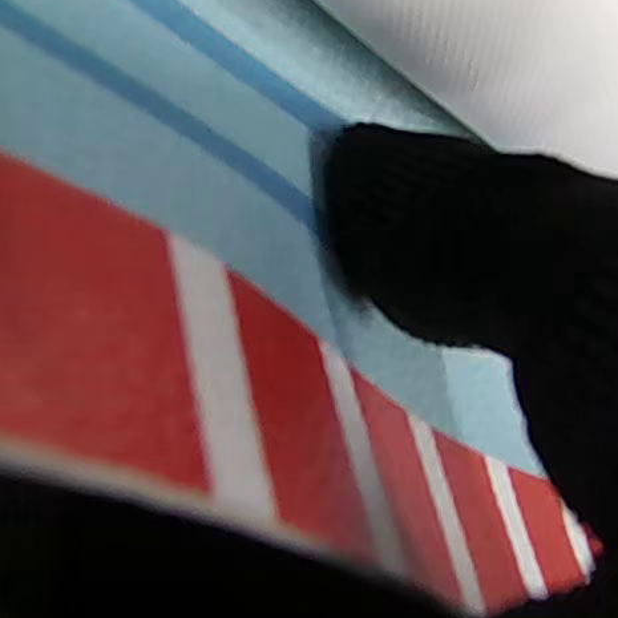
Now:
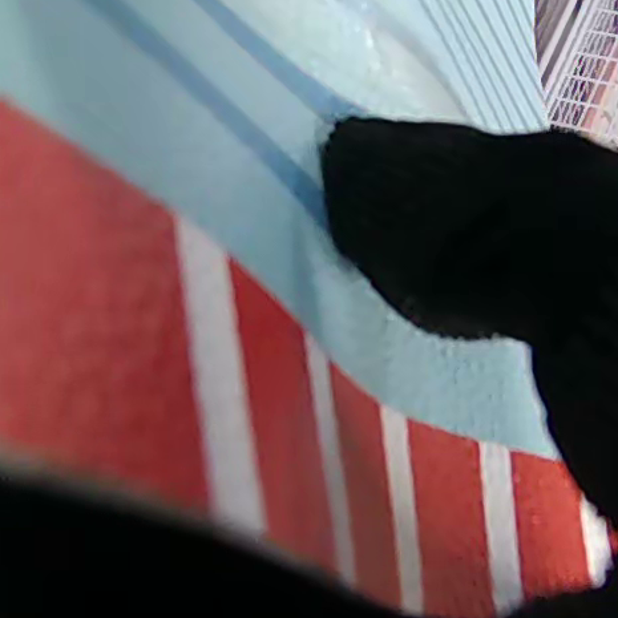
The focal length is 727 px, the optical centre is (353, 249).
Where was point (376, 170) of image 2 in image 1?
on the gripper
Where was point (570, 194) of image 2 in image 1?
on the gripper
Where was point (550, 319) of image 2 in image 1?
on the gripper
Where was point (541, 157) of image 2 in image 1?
on the gripper
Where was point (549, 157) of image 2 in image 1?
on the gripper
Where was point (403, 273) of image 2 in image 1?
on the gripper
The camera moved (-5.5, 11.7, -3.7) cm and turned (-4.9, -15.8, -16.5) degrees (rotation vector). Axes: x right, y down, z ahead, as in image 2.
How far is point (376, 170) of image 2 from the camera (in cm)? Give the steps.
In image 1: it moves with the camera, so can't triangulate
Depth by eye ≈ 9.7 cm
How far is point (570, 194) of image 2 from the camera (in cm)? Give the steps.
In image 1: it moves with the camera, so can't triangulate
Depth by eye ≈ 7.3 cm
